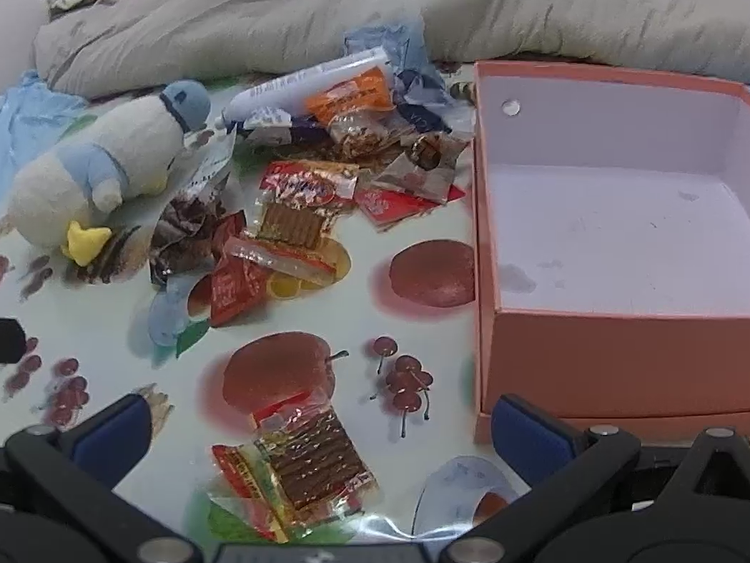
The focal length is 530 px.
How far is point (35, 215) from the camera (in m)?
0.466
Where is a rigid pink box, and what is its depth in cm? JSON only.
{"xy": [677, 273], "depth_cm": 38.8}
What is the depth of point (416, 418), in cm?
33.8
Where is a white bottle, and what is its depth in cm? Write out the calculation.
Pixel: (287, 92)
Opposite edges: (223, 118), (389, 62)
Apparent size = √((389 - 223)² + (118 - 62)²) = 175 px
Physical size ≈ 21.6 cm
Distance from the camera = focal length · physical size / apparent size = 530 · 21.6 / 175 = 65.4 cm
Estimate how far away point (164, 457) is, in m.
0.333
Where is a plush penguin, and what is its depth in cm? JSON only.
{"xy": [121, 157], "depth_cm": 52.0}
